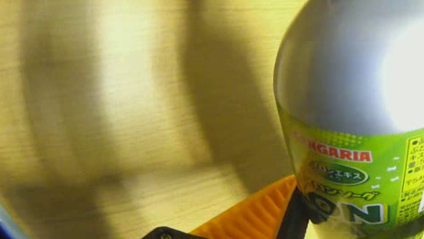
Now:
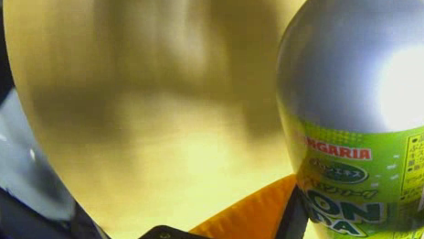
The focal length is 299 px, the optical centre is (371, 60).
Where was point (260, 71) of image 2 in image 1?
[227, 105]
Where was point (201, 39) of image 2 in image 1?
[154, 73]
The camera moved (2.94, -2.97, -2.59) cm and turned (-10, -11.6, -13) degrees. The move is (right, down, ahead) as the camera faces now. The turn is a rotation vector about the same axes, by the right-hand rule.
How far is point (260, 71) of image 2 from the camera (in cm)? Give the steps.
Match in image 1: (227, 105)
Lens distortion: too large to triangulate
Estimated depth ≈ 24.2 cm
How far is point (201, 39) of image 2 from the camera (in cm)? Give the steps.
Match in image 1: (154, 73)
Lens distortion: too large to triangulate
Estimated depth ≈ 20.3 cm
